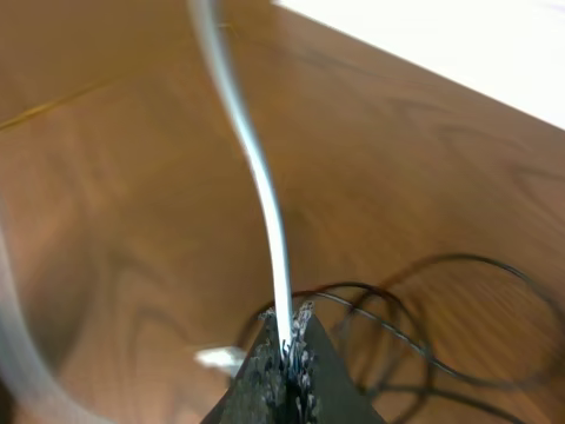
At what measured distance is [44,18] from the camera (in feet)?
2.326

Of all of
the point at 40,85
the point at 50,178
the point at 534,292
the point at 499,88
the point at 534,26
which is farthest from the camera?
the point at 40,85

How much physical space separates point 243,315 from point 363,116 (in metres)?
0.358

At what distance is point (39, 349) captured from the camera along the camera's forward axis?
16.95 inches

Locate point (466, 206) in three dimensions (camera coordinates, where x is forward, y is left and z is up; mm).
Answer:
(449, -218, 6)

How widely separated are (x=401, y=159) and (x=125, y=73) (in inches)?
25.46

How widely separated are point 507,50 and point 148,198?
540 millimetres

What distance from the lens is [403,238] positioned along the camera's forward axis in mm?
436

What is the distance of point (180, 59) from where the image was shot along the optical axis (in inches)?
32.73

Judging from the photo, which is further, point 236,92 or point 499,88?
point 236,92

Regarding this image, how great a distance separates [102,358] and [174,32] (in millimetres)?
711

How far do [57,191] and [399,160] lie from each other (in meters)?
0.531

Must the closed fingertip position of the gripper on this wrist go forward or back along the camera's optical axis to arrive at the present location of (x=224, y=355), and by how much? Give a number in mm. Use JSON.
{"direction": "forward", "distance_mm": 292}

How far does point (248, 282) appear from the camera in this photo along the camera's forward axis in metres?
0.438

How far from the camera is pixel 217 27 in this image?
2.929 feet

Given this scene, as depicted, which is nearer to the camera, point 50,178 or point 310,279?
point 310,279

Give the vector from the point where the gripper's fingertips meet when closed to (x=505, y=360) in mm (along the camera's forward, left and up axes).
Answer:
(241, -198, -98)

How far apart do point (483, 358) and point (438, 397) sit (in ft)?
0.182

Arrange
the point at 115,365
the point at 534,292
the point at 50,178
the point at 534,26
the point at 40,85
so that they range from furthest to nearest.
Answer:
the point at 40,85, the point at 50,178, the point at 534,26, the point at 115,365, the point at 534,292

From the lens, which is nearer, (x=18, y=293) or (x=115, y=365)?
(x=115, y=365)

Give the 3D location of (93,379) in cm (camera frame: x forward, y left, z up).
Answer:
(39.6, 19.6, -17.5)

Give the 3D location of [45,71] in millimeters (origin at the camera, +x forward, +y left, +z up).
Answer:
(759, 476, 282)

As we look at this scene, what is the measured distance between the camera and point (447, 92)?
0.593 meters

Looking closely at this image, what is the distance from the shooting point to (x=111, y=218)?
547mm

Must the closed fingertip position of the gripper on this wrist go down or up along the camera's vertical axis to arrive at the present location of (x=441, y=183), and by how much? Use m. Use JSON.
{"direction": "up", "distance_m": 0.071}

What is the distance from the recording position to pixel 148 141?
25.63 inches

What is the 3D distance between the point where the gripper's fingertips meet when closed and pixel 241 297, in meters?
0.339
